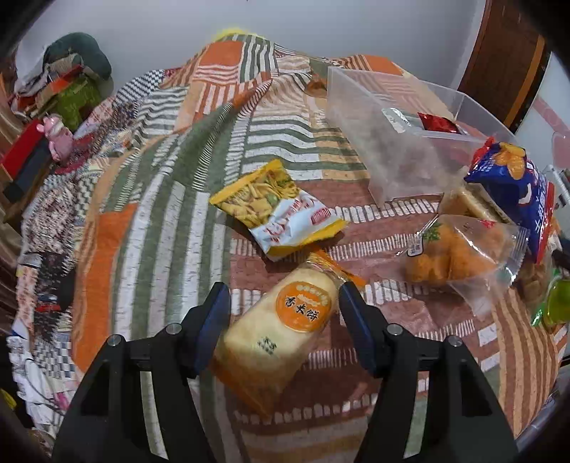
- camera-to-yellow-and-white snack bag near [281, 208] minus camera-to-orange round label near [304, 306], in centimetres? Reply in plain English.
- I'd say 3.8 cm.
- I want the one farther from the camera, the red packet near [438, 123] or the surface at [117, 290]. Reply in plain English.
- Looks like the red packet near [438, 123].
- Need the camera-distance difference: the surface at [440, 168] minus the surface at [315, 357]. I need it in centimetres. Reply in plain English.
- It's 3.1 cm deeper.
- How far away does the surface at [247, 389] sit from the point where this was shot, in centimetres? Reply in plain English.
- It's about 8.1 cm away.
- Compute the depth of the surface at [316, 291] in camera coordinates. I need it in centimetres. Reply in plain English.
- Roughly 11.4 cm.
